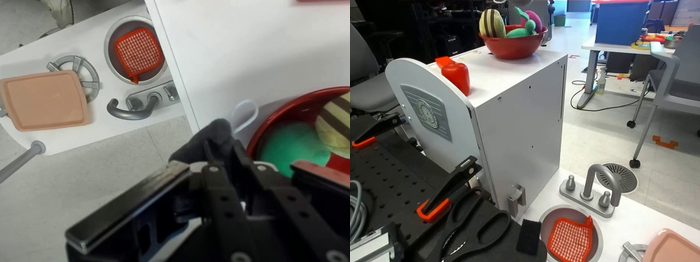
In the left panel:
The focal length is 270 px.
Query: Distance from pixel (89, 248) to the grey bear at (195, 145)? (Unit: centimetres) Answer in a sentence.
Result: In the real scene, the grey bear at (195, 145) and pixel (89, 248) are separated by 9.8 centimetres, point to point.
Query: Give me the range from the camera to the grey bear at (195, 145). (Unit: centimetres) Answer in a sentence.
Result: From the lens, the grey bear at (195, 145) is about 16.6 centimetres away.
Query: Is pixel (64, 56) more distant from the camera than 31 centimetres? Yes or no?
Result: Yes
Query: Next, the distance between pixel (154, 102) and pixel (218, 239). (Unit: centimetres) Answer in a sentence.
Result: The distance of pixel (154, 102) from pixel (218, 239) is about 56.7 centimetres.
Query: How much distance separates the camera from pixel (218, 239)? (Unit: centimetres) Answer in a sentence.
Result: The depth of pixel (218, 239) is 7.6 centimetres.
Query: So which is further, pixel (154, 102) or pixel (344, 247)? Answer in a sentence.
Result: Ranking pixel (154, 102) and pixel (344, 247) by depth, the farther comes out as pixel (154, 102).
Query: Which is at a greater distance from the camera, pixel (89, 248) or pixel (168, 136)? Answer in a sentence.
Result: Ranking pixel (89, 248) and pixel (168, 136) by depth, the farther comes out as pixel (168, 136).
